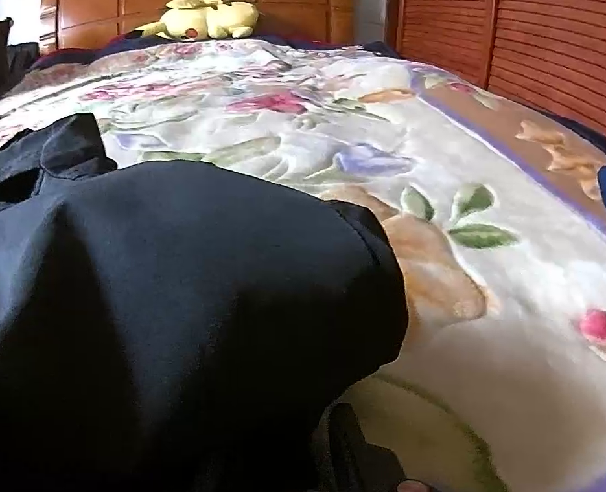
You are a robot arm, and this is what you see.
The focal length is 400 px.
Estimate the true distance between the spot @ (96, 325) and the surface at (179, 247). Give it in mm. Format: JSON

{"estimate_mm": 26}

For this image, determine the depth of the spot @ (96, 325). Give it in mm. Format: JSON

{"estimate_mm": 73}

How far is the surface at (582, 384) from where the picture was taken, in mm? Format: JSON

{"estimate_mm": 156}

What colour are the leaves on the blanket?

The leaves on the blanket are green.

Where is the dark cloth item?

The dark cloth item is on the floral blanket on the bed.

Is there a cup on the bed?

No, there isn't.

